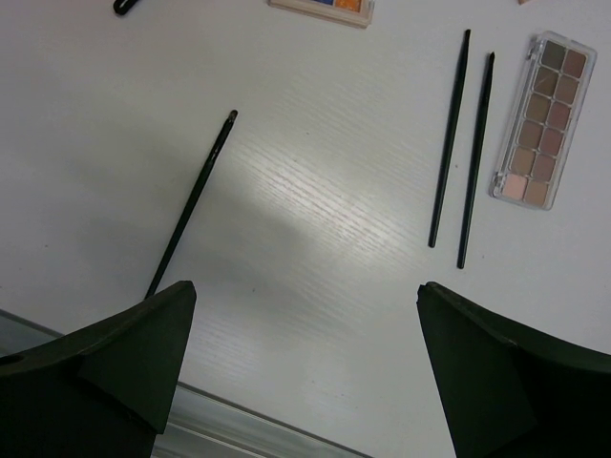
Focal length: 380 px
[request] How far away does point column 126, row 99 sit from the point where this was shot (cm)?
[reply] roughly 23.8 centimetres
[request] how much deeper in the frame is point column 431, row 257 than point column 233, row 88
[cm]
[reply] roughly 4.4 centimetres
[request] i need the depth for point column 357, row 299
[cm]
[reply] roughly 28.6 centimetres
